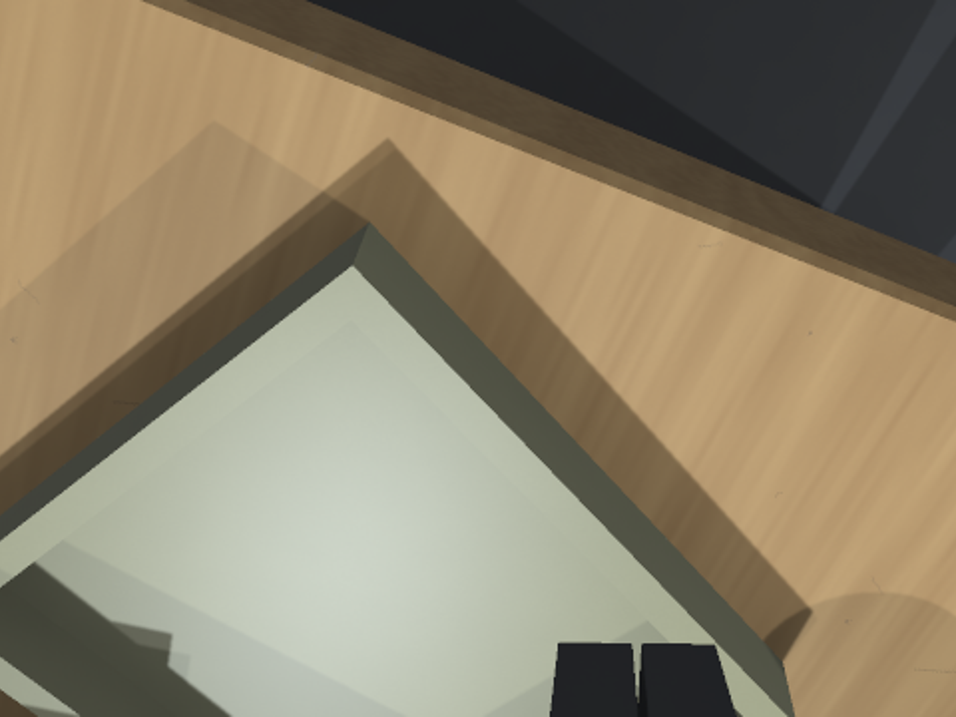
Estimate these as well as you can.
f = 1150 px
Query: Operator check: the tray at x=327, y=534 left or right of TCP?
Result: I'm going with left.
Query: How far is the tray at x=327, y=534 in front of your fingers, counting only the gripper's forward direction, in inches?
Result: Looks like 3.3 in.
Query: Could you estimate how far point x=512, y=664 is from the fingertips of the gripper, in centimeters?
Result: It's 11.2 cm.
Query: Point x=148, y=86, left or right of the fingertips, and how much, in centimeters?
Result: My estimate is 7.5 cm to the left.
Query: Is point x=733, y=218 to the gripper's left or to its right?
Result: Right.
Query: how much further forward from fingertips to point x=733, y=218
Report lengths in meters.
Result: About 0.087 m along the axis.
